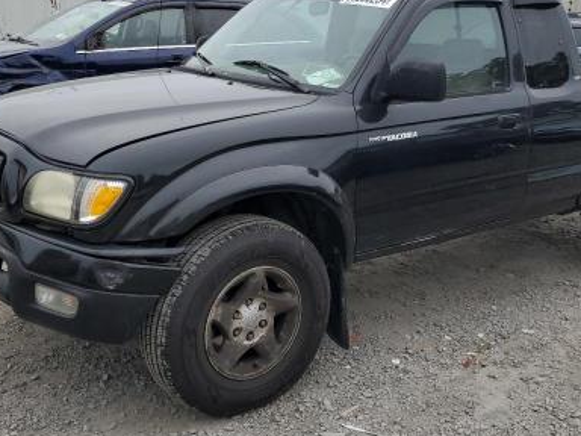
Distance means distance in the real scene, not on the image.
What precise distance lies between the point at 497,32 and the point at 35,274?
2.71 metres

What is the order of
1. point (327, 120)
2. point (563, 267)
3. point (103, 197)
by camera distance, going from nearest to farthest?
point (103, 197), point (327, 120), point (563, 267)

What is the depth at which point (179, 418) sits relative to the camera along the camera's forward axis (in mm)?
3228

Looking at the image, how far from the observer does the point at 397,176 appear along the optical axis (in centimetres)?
352

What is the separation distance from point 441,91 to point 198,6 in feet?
17.5

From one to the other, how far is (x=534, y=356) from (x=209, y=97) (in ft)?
7.13

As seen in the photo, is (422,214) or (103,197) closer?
(103,197)

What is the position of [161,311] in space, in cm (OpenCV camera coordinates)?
(-50, 36, 289)

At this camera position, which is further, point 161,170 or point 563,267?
point 563,267

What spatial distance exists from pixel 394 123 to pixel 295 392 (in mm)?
1363

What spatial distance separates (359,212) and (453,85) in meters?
0.90

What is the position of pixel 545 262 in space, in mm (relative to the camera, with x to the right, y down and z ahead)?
(1869, 328, 5225)

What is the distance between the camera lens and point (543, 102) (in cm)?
407

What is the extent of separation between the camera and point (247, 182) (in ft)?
9.80

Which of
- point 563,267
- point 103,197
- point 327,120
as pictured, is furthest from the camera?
point 563,267

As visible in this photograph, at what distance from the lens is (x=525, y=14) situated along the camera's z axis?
4109 millimetres

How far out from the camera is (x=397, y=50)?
11.5 ft

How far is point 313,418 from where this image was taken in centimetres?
326

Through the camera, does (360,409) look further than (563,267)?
No

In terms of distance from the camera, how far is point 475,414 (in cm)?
329

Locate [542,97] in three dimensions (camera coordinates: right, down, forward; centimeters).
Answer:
(145, -69, 407)

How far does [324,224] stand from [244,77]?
0.90 m

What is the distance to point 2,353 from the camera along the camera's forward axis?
373cm
